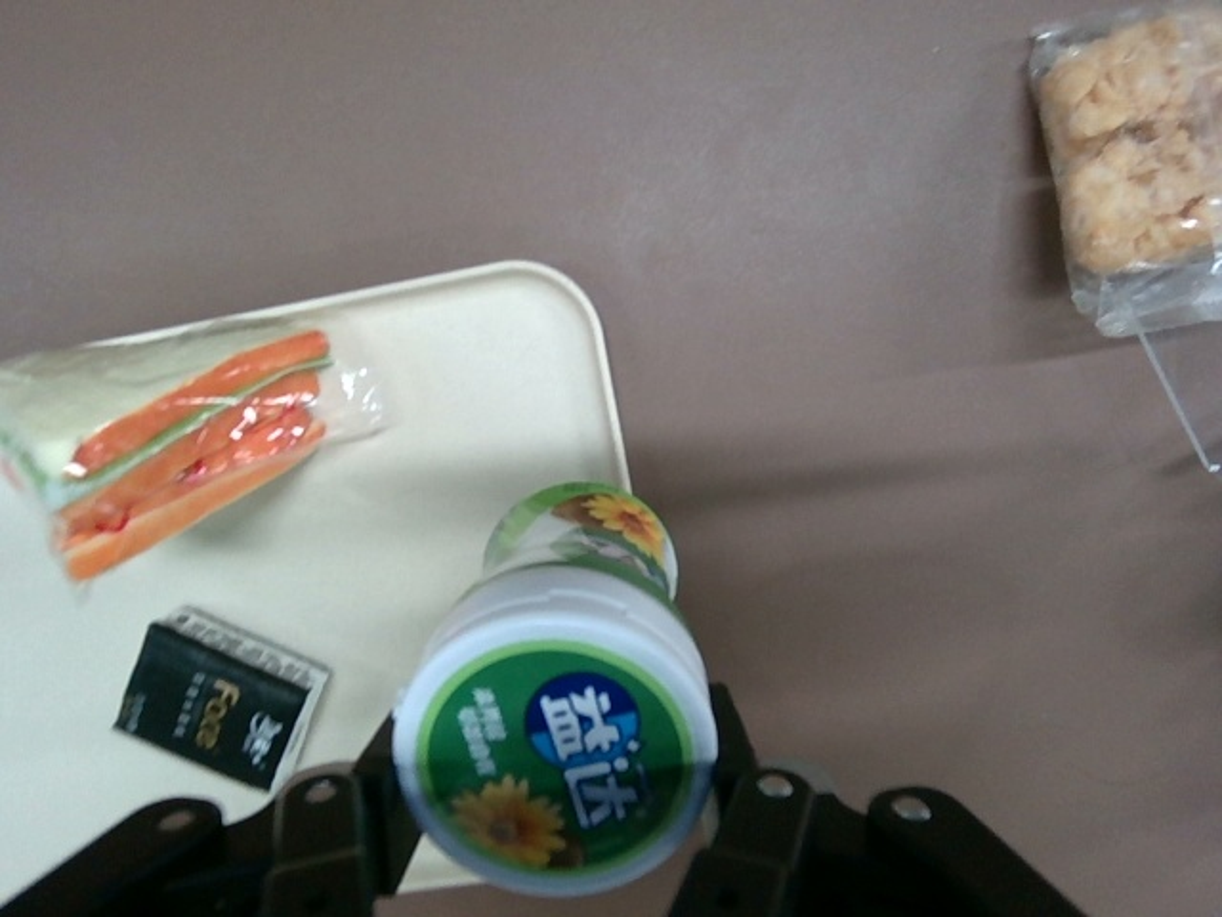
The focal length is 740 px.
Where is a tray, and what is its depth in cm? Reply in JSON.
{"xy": [340, 562], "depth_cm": 32.2}
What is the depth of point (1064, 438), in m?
0.30
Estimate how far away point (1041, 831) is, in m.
0.33
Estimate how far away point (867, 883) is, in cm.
9.4
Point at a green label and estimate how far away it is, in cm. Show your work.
Location: (554, 755)
Endpoints: (417, 758), (692, 758)
Apparent size = 692 - 417 = 275 px
Real size: about 4.5 cm
Distance = focal length * real size / apparent size = 740 * 4.5 / 275 = 12.1 cm
